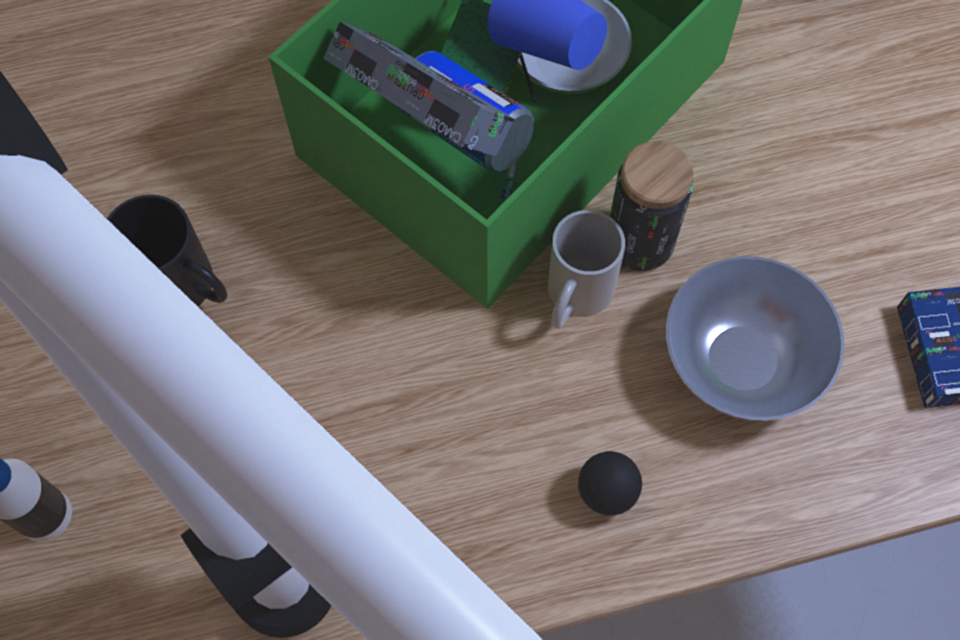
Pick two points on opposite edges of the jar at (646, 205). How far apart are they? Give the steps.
Physical size: about 6.5 cm
Edges: (613, 198), (684, 213)
Apparent size = sqrt((684 - 613)^2 + (213 - 198)^2) = 73 px
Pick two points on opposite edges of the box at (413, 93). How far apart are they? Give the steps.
Physical size: about 4.2 cm
Edges: (404, 110), (430, 68)
Apparent size = sqrt((430 - 404)^2 + (110 - 68)^2) = 49 px
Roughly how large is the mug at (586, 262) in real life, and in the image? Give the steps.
Physical size: about 10.4 cm
Edges: (580, 316), (592, 211)
Apparent size = sqrt((592 - 580)^2 + (316 - 211)^2) = 106 px
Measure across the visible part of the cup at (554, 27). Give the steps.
Physical size: about 11.2 cm
Edges: (490, 7), (603, 42)
Apparent size = sqrt((603 - 490)^2 + (42 - 7)^2) = 118 px
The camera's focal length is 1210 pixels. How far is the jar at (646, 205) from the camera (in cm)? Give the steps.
Distance from the camera = focal length * physical size / apparent size = 1210 * 6.5 / 73 = 107.7 cm
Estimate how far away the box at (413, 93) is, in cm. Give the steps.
Distance from the camera = focal length * physical size / apparent size = 1210 * 4.2 / 49 = 103.7 cm
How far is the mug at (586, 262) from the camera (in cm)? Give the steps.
Distance from the camera = focal length * physical size / apparent size = 1210 * 10.4 / 106 = 118.7 cm
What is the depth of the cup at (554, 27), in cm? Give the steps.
Distance from the camera = focal length * physical size / apparent size = 1210 * 11.2 / 118 = 114.8 cm
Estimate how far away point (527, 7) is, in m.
1.123
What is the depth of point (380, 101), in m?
1.253
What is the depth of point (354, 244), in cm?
119.1
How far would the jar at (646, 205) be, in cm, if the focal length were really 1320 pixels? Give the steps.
Distance from the camera = focal length * physical size / apparent size = 1320 * 6.5 / 73 = 117.5 cm
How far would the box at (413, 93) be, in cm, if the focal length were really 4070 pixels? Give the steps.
Distance from the camera = focal length * physical size / apparent size = 4070 * 4.2 / 49 = 348.9 cm
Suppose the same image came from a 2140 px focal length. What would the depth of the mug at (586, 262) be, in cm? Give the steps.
Distance from the camera = focal length * physical size / apparent size = 2140 * 10.4 / 106 = 210.0 cm
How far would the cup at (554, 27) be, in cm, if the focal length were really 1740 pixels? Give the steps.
Distance from the camera = focal length * physical size / apparent size = 1740 * 11.2 / 118 = 165.2 cm
